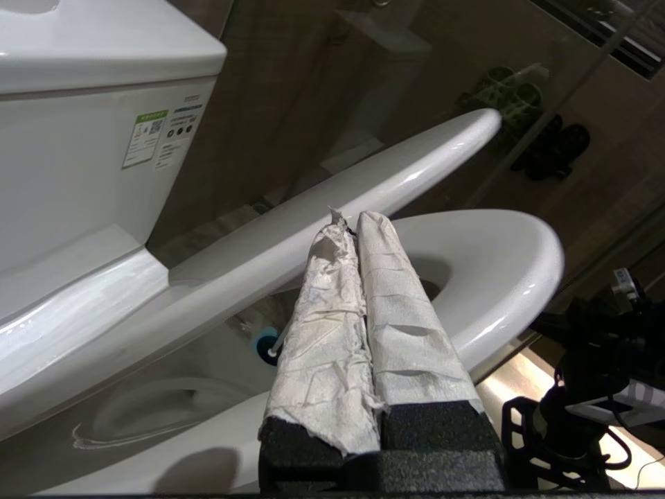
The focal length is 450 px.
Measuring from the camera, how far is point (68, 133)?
34.8 centimetres

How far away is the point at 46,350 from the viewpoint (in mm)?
447

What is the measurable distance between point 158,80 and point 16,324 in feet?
0.994

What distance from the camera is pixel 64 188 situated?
1.273 feet

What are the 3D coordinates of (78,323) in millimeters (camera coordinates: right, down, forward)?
(-289, 84, 492)

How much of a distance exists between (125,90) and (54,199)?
11.7cm

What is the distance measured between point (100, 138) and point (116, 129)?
0.057 feet

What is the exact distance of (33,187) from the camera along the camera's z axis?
0.354 meters

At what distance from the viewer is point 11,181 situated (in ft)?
1.083

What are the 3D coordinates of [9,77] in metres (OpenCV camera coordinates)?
(-0.207, -0.110, 0.275)

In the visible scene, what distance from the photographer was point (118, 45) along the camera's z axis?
1.153ft

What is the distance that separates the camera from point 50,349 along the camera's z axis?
0.449 metres

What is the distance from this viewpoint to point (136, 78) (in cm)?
37.6

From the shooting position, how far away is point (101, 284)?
556 millimetres

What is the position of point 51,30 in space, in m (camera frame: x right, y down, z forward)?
(-0.206, -0.161, 0.317)
